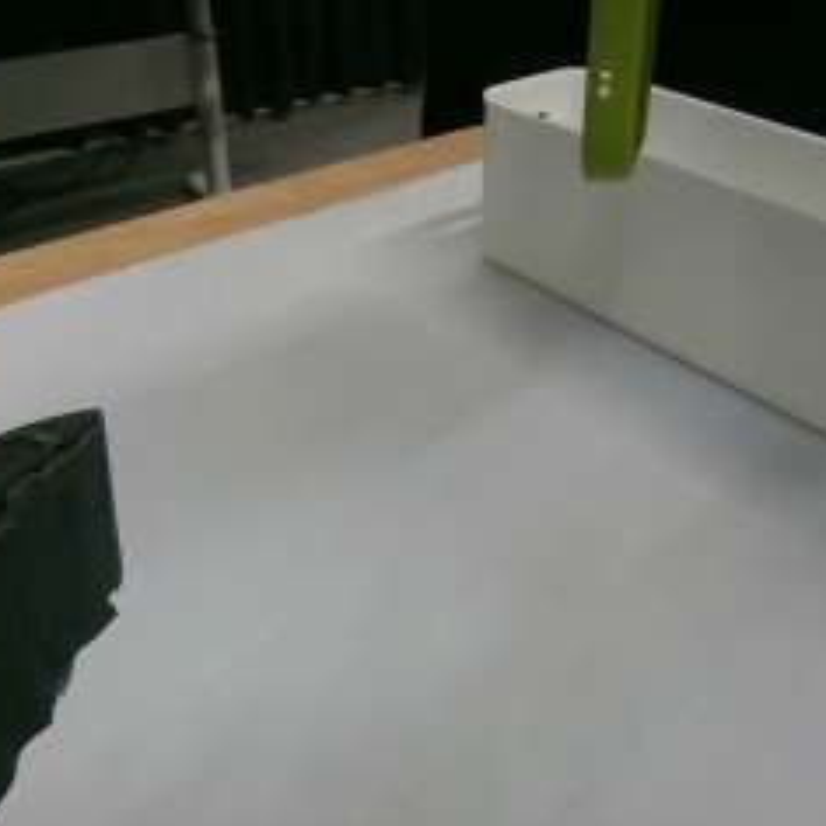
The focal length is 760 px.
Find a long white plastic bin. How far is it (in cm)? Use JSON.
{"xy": [796, 281], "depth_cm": 31.7}
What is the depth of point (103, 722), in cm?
22.6
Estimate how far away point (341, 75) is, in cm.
251.3
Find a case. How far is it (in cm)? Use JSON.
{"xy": [617, 82], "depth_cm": 20.2}
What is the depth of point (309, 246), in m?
0.461
